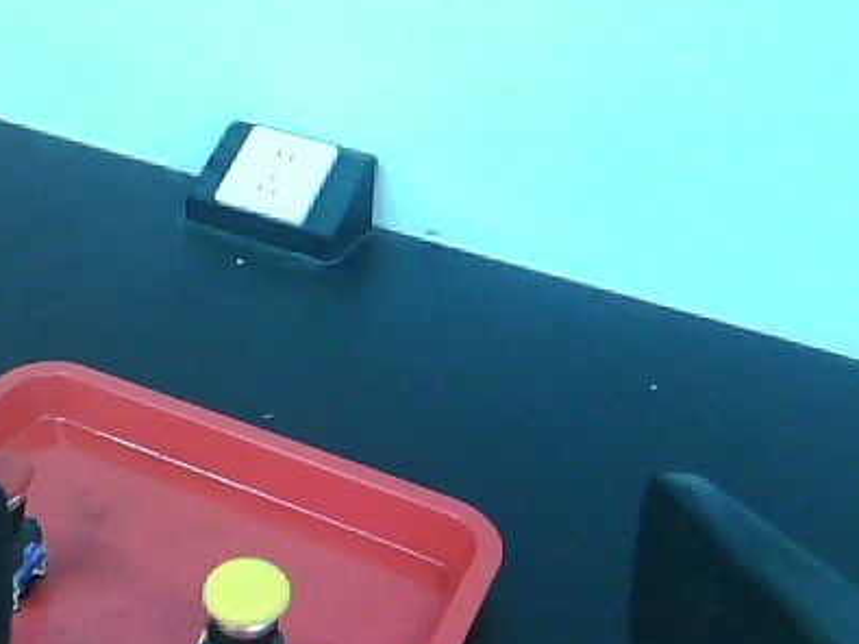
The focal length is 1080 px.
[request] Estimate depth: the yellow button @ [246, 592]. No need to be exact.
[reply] 47 cm
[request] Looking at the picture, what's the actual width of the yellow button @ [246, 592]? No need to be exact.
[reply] 4 cm
